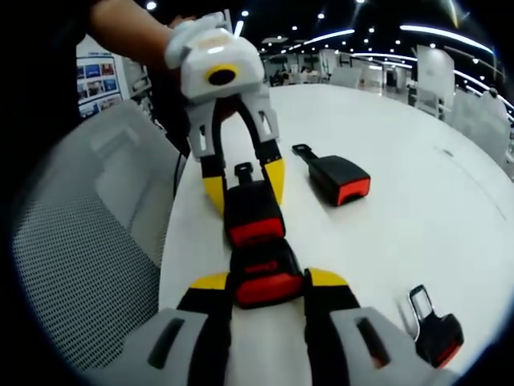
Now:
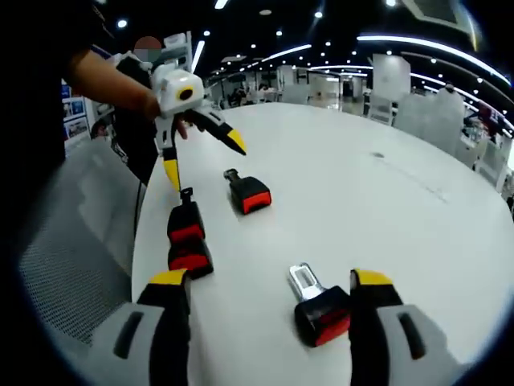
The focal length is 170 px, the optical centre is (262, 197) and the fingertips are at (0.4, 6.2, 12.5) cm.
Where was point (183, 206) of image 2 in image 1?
[242, 187]
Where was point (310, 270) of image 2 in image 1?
[427, 296]
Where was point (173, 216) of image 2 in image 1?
[232, 202]
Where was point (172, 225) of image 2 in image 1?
[233, 216]
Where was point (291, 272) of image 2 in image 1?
[408, 296]
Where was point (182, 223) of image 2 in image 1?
[251, 214]
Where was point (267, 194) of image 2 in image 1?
[367, 182]
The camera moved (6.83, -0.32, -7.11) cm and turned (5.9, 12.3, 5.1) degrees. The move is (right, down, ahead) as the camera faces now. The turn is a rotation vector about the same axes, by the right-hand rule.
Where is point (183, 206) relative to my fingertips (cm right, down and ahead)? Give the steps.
Match in image 1: (242, 187)
Lens distortion: too large to triangulate
Depth ≈ 24.4 cm
Right of the camera ≈ -12.4 cm
Down from the camera ≈ 1.4 cm
Offset = (right, down, depth) - fingertips = (-12.4, 1.4, 24.4) - (0.4, 6.2, 12.5) = (-12.8, -4.8, 11.9) cm
Between the fingers? no
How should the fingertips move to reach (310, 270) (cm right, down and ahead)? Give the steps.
Match in image 1: (427, 296)
Lens distortion: too large to triangulate
Depth ≈ 16.0 cm
Right of the camera ≈ 4.9 cm
Down from the camera ≈ 7.6 cm
Offset = (right, down, depth) - fingertips = (4.9, 7.6, 16.0) - (0.4, 6.2, 12.5) = (4.5, 1.4, 3.5) cm
Between the fingers? no
